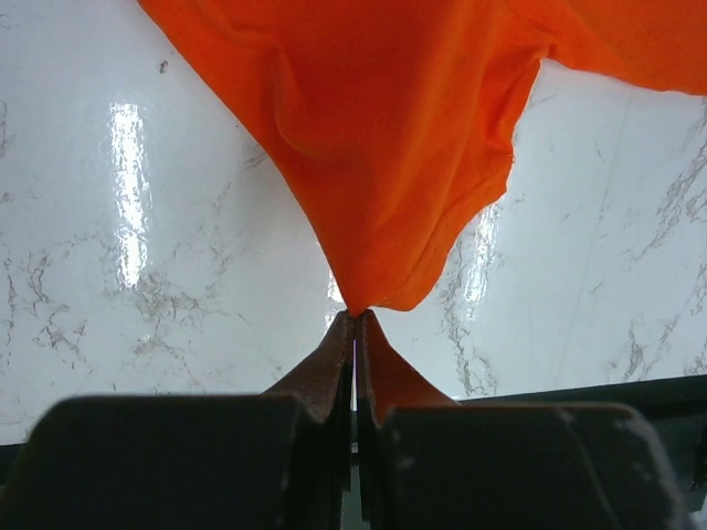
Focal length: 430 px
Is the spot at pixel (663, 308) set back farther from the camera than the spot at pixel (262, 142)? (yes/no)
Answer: Yes.
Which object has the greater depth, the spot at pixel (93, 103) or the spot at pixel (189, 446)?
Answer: spot at pixel (93, 103)
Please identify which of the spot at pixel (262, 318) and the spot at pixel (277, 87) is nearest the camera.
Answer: spot at pixel (277, 87)
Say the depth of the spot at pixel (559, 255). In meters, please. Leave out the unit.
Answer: 0.273
